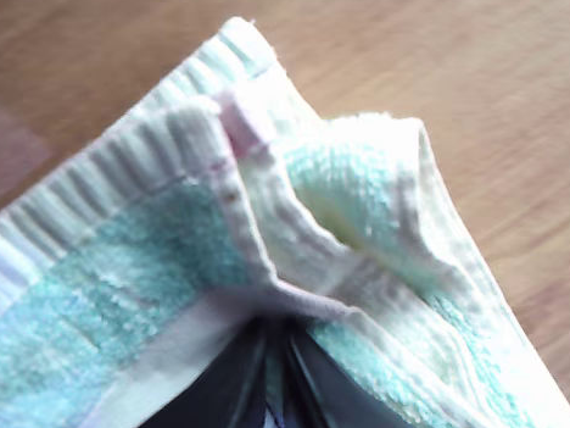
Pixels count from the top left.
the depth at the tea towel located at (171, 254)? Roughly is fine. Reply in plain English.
13 centimeters from the camera.
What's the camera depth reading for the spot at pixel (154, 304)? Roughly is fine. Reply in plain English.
The camera is 13 centimeters from the spot at pixel (154, 304).
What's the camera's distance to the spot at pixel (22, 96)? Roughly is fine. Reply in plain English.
It's 13 centimeters away.
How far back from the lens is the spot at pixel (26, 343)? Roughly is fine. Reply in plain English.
Roughly 12 centimeters from the viewpoint.
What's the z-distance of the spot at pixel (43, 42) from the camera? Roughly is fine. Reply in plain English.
That's 13 centimeters.
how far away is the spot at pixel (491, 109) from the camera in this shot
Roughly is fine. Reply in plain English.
It's roughly 14 centimeters from the lens.
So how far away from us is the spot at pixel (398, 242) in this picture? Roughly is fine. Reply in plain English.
I'd estimate 12 centimeters.
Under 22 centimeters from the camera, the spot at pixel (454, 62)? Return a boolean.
True
